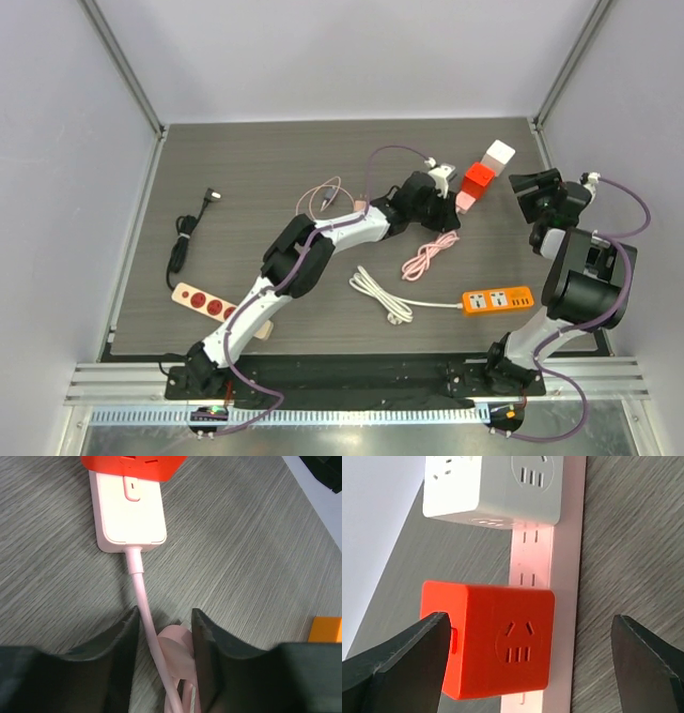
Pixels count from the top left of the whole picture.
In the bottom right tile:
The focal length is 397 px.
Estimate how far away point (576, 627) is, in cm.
25.9
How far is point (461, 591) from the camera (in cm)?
20.2
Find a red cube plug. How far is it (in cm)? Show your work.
Position in the image: (500, 640)
Opposite edges: (481, 698), (488, 586)
Size in the image = √((488 - 481)² + (698 - 586)²) = 112 px
True size ≈ 5.9 cm
Distance = focal length · true size / size in the image = 397 · 5.9 / 112 = 20.9 cm
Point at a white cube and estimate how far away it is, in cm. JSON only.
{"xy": [494, 460], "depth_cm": 19.6}
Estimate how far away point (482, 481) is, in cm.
19.3
